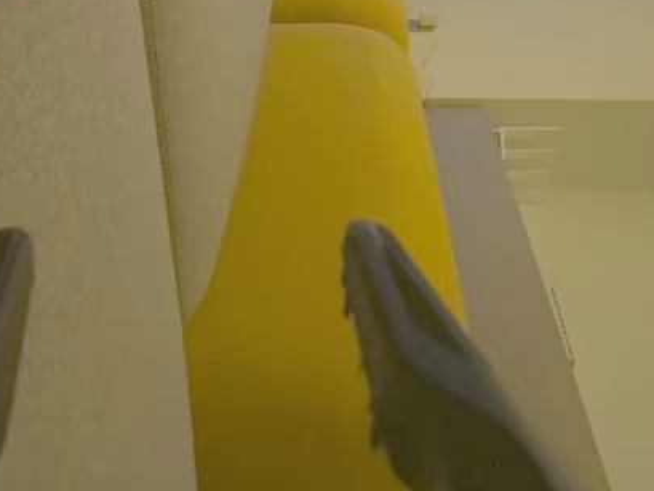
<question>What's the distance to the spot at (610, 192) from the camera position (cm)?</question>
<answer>232.6 centimeters</answer>
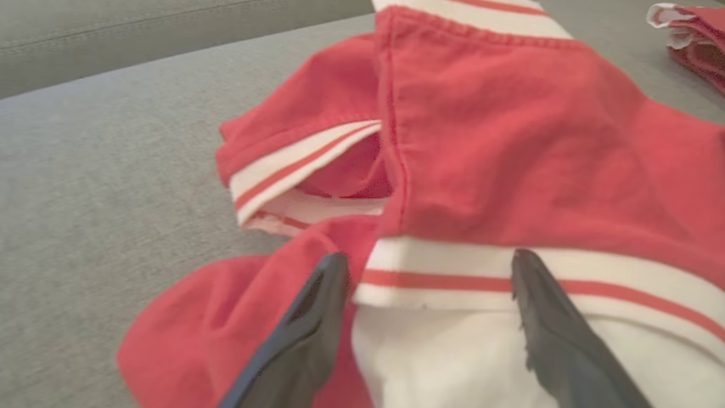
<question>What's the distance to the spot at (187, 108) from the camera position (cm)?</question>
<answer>24.9 centimeters</answer>
